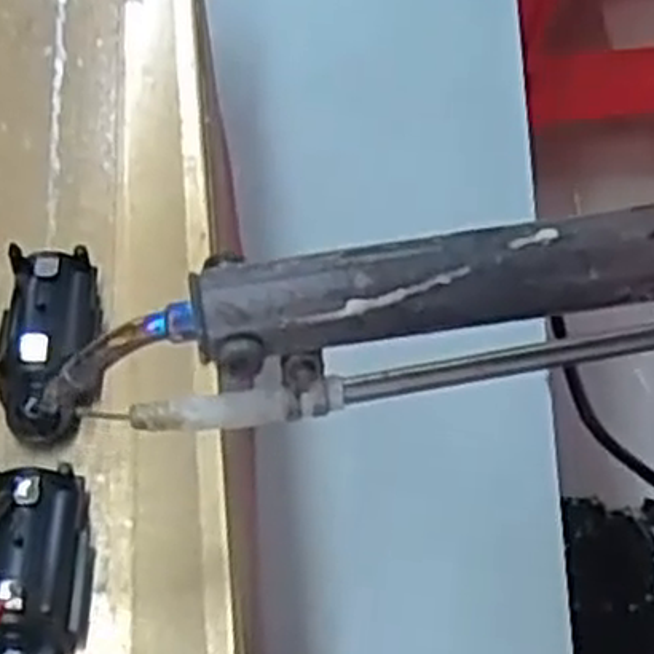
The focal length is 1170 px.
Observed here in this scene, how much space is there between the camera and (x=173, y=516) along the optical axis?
0.19 metres

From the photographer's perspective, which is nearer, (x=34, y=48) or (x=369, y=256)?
(x=369, y=256)

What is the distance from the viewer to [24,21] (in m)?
0.26

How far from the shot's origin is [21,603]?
6.67 inches

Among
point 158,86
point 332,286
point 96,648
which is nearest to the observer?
point 332,286

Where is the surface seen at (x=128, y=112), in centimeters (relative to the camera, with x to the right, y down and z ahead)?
(-4.3, -4.6, 24.9)

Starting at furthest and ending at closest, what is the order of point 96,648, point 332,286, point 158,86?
point 158,86, point 96,648, point 332,286

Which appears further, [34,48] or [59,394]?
[34,48]

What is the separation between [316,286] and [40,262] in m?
0.07

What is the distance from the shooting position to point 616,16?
1.57m

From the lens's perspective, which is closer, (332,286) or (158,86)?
(332,286)

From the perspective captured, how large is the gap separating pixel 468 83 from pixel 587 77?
0.94 meters

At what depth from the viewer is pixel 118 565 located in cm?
18.8

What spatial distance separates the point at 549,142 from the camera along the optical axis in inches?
52.76

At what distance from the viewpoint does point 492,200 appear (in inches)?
14.33

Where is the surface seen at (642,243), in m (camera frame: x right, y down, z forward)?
(0.041, -0.011, 0.161)

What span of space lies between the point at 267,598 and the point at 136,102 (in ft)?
0.36

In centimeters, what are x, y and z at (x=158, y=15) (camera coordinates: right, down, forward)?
(-3.9, -7.2, 26.5)

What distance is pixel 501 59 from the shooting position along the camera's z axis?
0.36m

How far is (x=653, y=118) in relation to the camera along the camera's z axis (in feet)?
4.36

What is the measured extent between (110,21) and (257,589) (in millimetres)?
131

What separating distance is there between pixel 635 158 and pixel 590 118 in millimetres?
86
